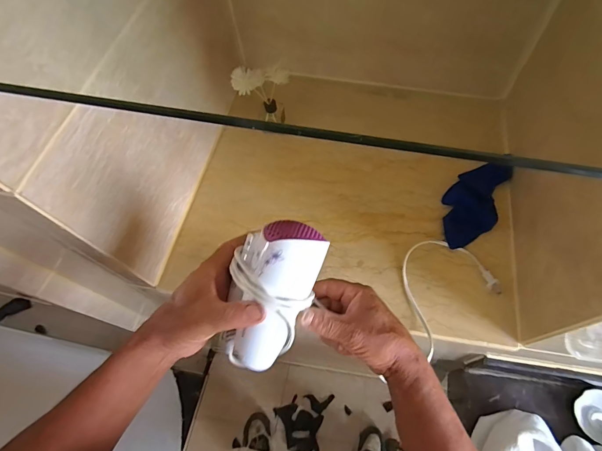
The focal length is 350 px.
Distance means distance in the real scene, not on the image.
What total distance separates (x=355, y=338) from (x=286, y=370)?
1.12m

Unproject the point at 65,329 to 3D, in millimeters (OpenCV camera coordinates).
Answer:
(-1192, 535, 1921)

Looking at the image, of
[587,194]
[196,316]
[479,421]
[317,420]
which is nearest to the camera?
[196,316]

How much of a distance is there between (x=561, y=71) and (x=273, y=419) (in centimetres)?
136.2

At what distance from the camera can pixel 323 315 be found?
37.9cm

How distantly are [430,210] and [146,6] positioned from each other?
553 millimetres

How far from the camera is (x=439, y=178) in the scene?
25.73 inches

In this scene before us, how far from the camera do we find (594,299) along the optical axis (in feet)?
1.19

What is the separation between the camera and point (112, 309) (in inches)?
32.08

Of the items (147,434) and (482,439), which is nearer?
(482,439)

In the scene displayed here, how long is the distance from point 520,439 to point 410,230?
15.44 inches

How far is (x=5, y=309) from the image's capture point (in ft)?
6.38

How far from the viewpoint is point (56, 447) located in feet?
1.13

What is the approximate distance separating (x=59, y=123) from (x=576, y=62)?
67.9cm

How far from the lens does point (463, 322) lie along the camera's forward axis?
53.3 cm

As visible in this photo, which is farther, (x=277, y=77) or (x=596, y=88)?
(x=277, y=77)

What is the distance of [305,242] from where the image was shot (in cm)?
34.8

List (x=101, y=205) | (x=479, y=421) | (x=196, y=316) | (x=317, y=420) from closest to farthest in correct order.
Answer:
(x=196, y=316), (x=101, y=205), (x=479, y=421), (x=317, y=420)

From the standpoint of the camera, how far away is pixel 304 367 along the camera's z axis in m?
1.38

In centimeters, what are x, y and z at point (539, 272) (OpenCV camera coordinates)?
(36.0, 7.1, 48.3)

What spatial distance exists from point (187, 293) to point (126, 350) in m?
0.08

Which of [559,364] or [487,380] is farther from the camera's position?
[487,380]

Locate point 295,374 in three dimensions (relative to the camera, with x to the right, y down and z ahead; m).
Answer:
(-0.013, 0.587, 1.372)
